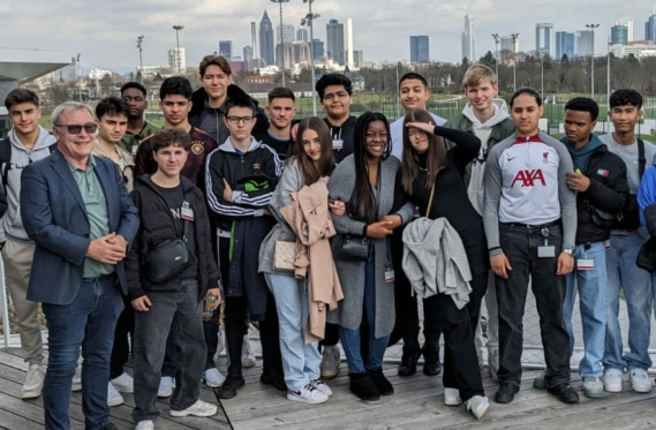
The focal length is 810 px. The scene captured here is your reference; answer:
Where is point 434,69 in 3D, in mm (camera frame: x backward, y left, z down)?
(-60481, -8071, -11060)

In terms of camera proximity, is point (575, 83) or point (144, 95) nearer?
point (144, 95)

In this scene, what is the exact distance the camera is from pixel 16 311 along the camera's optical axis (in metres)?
4.99

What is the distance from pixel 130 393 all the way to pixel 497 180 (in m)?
2.56

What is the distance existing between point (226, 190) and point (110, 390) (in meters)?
1.33

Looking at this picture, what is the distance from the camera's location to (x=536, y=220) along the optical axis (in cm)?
445

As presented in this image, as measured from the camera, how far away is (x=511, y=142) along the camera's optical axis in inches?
178

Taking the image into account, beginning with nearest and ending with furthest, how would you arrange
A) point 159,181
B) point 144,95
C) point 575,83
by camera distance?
point 159,181, point 144,95, point 575,83

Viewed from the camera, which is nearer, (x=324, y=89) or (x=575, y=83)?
(x=324, y=89)

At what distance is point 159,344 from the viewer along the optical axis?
4330mm

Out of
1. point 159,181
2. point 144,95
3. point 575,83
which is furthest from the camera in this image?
point 575,83

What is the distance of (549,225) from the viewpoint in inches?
176

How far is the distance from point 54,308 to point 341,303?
1625 mm

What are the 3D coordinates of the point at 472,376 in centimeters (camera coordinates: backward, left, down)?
(-447, -81, 90)

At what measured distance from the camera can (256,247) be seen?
485cm

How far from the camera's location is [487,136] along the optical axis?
4.83 metres

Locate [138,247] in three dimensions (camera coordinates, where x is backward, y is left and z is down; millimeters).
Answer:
(-4193, 944, 160)

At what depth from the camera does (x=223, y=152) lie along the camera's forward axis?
4.83m

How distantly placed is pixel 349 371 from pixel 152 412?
1.19 meters

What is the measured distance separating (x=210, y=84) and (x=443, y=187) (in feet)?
5.85

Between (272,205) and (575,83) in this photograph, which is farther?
(575,83)

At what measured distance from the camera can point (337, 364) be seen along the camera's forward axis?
5.27m

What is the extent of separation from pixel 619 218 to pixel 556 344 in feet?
2.69
